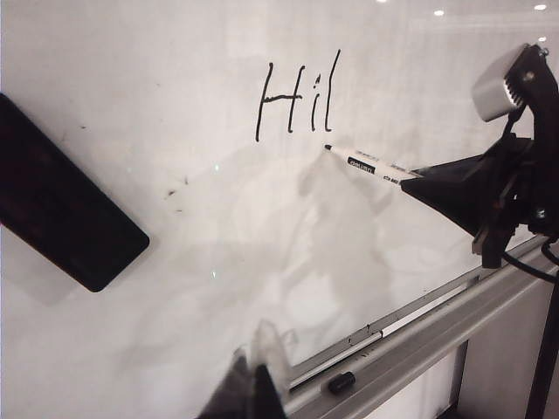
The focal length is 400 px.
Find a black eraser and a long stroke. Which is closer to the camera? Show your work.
Black eraser: at (65, 196), depth ≈ 23.0 cm
Long stroke: at (329, 94), depth ≈ 37.0 cm
Comparison: 23.0 < 37.0
Answer: black eraser
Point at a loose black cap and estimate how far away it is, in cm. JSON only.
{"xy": [341, 381], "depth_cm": 47.5}
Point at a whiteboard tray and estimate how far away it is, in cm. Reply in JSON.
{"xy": [437, 327], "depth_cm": 59.4}
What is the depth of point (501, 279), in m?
0.74
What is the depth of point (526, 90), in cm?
24.4
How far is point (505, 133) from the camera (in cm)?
29.4
